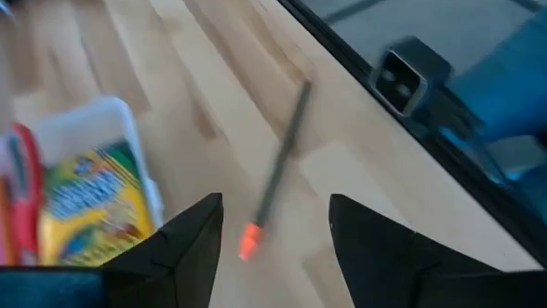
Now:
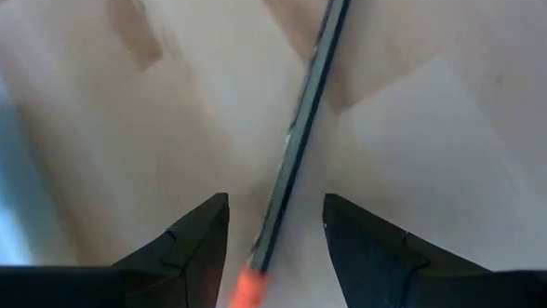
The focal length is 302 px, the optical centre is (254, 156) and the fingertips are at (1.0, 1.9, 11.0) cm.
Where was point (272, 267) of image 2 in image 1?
[266, 223]
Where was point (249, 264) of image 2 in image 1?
[254, 220]
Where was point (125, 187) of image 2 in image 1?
[192, 188]
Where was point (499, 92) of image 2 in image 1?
[364, 154]
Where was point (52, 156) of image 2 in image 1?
[158, 175]
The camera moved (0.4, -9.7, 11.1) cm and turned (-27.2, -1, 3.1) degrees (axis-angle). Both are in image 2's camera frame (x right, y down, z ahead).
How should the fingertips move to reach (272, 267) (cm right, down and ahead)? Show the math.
In image 1: (266, 223)
Lens distortion: small
With the camera's turn undone = (266, 223) rotated by (27.2, 1, -3.1) degrees = (271, 76)
Parallax in y = 76 - 267 = -191 px
Pixels from centre = 76 - 156 = -80 px
Depth = (focal length × move down - pixels from centre × move ahead) / parallax = (302 × (-9.7) - (-80) × 11.1) / (-191) = (-2929.4 - (-888)) / (-191) = -2041.4 / (-191) = 10.7 cm
Right of the camera = (x - centre x) × depth / focal length = (272 - 254) × 10.7 / 302 = 0.6 cm
Down from the camera = (y - centre y) × depth / focal length = (267 - 156) × 10.7 / 302 = 3.9 cm
From the fingertips = (right, down, depth) - fingertips = (0.6, 3.9, 10.7) - (1.0, 1.9, 11.0) = (-0.4, 2.0, -0.3) cm
Between the fingers? no
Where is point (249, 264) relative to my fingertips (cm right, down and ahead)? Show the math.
In image 1: (254, 220)
Lens distortion: small
With the camera's turn undone = (254, 220) rotated by (27.2, 1, -3.1) degrees = (259, 74)
Parallax in y = 74 - 264 = -190 px
Pixels from centre = 74 - 156 = -82 px
Depth = (focal length × move down - pixels from centre × move ahead) / parallax = (302 × (-9.7) - (-82) × 11.1) / (-190) = (-2929.4 - (-910.2)) / (-190) = -2019.2 / (-190) = 10.6 cm
Right of the camera = (x - centre x) × depth / focal length = (249 - 254) × 10.6 / 302 = -0.2 cm
Down from the camera = (y - centre y) × depth / focal length = (264 - 156) × 10.6 / 302 = 3.8 cm
From the fingertips = (right, down, depth) - fingertips = (-0.2, 3.8, 10.6) - (1.0, 1.9, 11.0) = (-1.2, 1.9, -0.4) cm
Between the fingers? maybe
